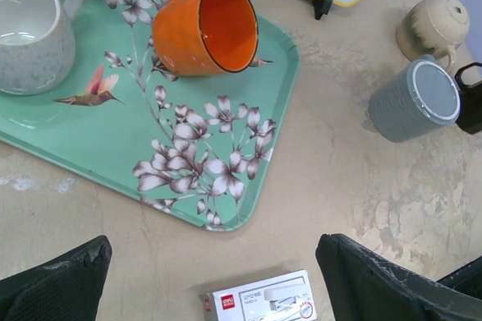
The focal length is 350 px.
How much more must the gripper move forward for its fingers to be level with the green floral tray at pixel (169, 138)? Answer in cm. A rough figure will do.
approximately 22 cm

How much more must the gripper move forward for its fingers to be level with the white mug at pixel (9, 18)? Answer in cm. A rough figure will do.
approximately 24 cm

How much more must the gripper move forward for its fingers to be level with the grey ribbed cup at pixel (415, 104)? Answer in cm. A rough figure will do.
approximately 31 cm

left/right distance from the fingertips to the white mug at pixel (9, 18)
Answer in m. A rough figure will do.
left by 0.20 m

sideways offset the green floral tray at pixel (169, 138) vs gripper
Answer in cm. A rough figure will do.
left by 7 cm

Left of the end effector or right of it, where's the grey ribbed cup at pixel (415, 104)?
right

